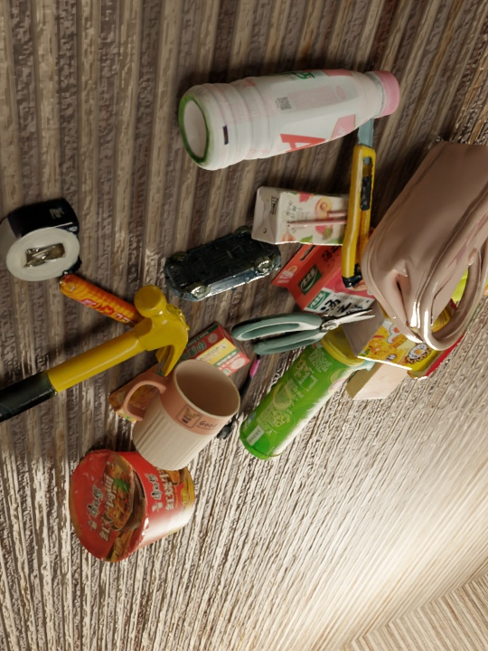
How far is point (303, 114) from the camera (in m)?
0.671
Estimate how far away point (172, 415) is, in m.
0.889
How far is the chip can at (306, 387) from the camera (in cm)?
111.0
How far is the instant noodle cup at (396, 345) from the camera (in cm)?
105.8
